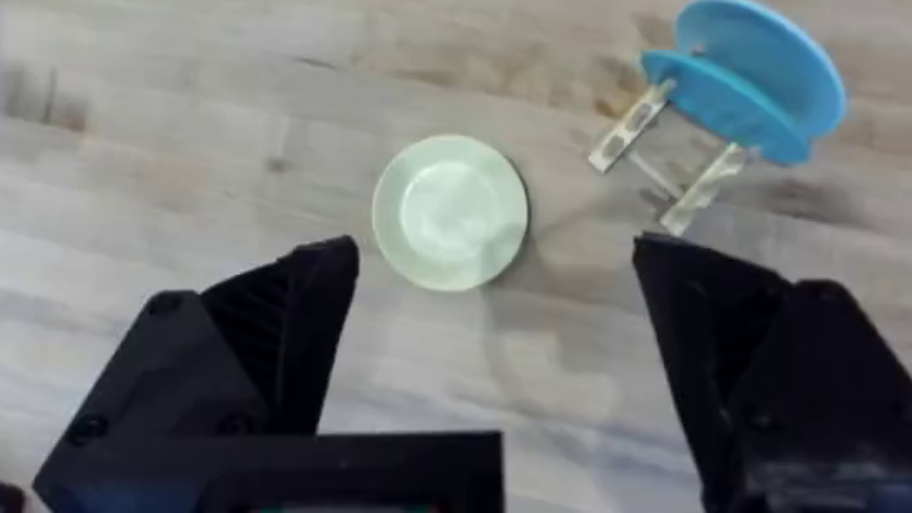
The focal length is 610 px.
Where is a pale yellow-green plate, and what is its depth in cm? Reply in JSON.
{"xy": [449, 209], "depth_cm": 44.4}
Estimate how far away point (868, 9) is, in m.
0.423
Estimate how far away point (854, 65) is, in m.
0.422
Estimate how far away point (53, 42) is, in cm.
49.0
